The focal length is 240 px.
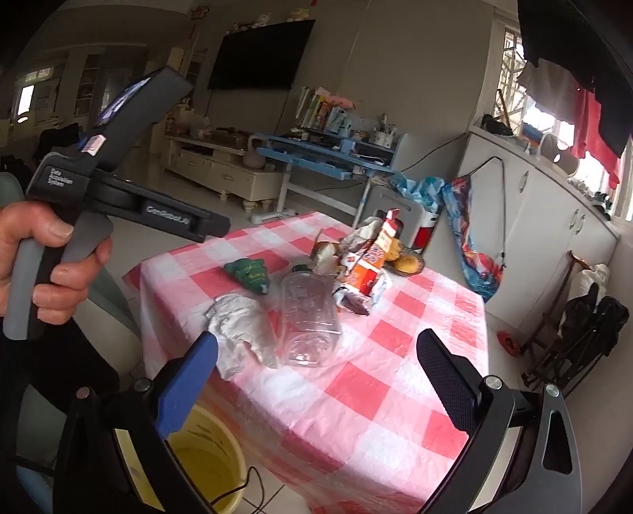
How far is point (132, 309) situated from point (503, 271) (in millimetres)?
1731

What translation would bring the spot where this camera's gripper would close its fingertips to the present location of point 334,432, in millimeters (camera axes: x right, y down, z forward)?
(15, 110, 46)

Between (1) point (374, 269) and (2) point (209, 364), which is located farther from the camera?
(1) point (374, 269)

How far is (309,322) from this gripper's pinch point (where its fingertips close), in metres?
0.10

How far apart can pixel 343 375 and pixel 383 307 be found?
161mm

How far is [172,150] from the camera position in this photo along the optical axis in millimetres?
2036

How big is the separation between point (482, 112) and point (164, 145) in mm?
3011

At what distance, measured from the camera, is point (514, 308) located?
42.51 inches

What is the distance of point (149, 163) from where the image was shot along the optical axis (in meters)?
2.39

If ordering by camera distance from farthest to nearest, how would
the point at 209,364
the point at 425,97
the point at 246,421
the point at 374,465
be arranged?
the point at 425,97 → the point at 246,421 → the point at 374,465 → the point at 209,364

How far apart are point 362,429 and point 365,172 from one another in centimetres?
121.3

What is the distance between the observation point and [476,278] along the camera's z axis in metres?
1.11

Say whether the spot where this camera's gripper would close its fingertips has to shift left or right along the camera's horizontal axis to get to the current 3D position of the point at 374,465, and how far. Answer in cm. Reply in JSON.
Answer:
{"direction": "right", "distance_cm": 4.8}

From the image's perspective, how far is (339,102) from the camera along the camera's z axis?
138.7 centimetres

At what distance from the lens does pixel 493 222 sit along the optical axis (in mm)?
1026

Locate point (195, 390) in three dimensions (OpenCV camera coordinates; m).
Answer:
(-0.048, 0.050, 0.078)

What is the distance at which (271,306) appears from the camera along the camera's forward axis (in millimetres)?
306

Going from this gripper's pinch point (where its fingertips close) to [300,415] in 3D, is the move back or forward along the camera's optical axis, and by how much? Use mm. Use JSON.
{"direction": "forward", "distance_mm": 55}

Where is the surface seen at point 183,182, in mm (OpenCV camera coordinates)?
(-1277, -796, 1997)

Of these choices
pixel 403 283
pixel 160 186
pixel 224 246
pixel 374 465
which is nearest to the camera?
pixel 374 465

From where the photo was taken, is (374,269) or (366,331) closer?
(374,269)

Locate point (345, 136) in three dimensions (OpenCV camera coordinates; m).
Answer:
(0.194, -0.869, 1.470)

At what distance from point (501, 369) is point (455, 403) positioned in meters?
1.34

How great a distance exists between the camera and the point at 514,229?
3.189ft

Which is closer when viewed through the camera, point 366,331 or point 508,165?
point 366,331

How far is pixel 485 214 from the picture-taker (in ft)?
3.41

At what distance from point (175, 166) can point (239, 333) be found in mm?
2520
